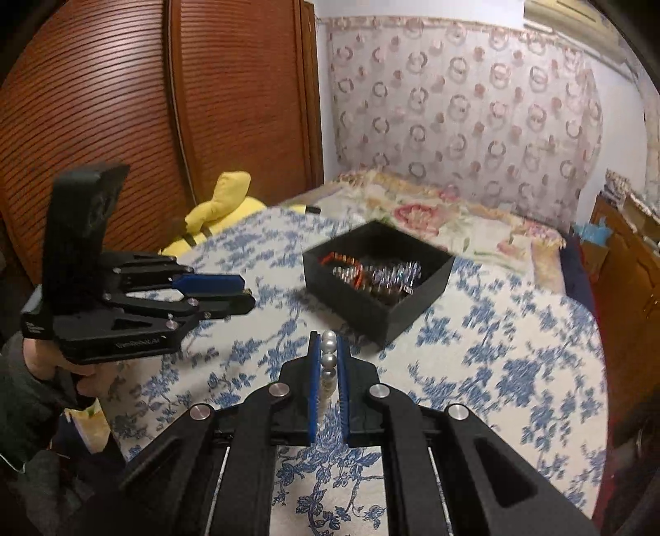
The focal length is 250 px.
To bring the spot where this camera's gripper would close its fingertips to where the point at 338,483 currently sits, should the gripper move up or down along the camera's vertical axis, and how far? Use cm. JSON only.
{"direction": "down", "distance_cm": 11.9}

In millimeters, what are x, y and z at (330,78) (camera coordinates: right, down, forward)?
(17, -1775, 1737)

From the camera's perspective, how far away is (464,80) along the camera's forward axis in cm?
123.5

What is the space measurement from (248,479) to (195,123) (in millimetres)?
993

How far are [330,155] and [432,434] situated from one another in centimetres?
245.9

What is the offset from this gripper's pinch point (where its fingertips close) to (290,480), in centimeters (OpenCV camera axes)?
(-3.1, 11.9, 2.0)

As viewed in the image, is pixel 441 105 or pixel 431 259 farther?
pixel 441 105

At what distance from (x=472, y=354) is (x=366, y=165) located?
220.1 cm

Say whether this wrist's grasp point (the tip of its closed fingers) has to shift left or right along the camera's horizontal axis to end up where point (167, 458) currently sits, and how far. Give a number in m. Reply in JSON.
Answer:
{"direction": "left", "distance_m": 0.046}

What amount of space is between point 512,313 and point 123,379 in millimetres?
488

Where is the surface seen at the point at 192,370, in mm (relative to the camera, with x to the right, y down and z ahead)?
(-144, 97, 229)

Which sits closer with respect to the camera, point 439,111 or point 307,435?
point 307,435

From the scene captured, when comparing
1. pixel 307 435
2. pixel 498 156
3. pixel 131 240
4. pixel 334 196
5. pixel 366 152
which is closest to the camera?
pixel 307 435

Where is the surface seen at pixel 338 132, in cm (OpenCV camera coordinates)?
(9.4, -133.2, 205.6)

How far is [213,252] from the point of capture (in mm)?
410

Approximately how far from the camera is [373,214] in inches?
42.94

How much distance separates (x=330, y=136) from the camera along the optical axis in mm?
2091

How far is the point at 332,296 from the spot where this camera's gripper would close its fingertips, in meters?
0.15

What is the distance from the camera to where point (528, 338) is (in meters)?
0.23

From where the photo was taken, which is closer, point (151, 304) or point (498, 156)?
point (151, 304)

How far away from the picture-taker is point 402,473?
44 mm

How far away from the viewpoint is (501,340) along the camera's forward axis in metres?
0.23

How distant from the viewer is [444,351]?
0.24 meters

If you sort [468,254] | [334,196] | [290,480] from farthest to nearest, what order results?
[334,196], [468,254], [290,480]

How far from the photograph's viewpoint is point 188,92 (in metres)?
0.60

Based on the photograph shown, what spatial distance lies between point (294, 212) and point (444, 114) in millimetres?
1768

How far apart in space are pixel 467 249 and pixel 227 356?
92.0cm
